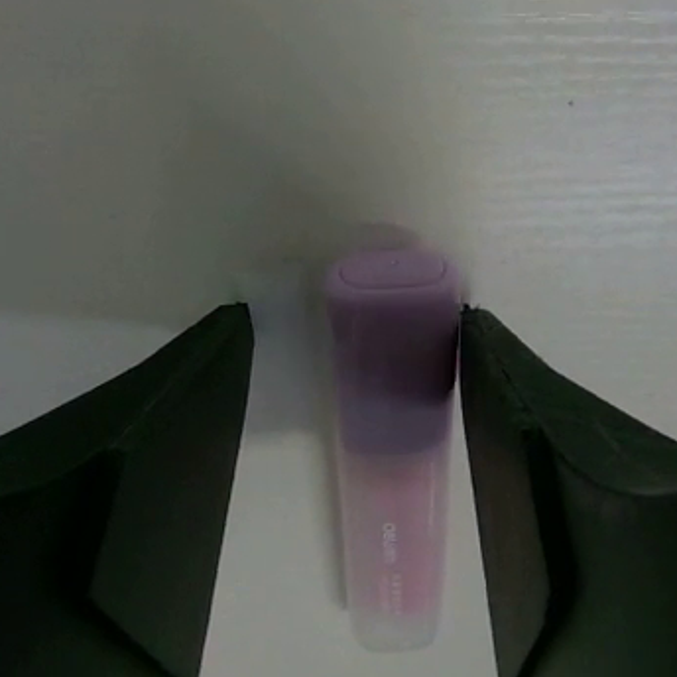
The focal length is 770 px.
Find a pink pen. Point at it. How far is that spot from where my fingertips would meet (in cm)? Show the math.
Where the fingertips would meet: at (348, 320), depth ≈ 14.9 cm
Pink pen: at (390, 298), depth ≈ 13.1 cm
Forward = object depth - fingertip depth = 13.1 - 14.9 = -1.8 cm
Right of the fingertips ≈ 0.8 cm
Down from the fingertips ≈ -0.6 cm
Straight-line distance = sqrt(forward^2 + right^2 + down^2) = sqrt((-1.8)^2 + 0.8^2 + (-0.6)^2) = 2.1 cm
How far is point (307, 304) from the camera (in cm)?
15.0
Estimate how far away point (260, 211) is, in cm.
13.8
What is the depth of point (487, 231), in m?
0.144
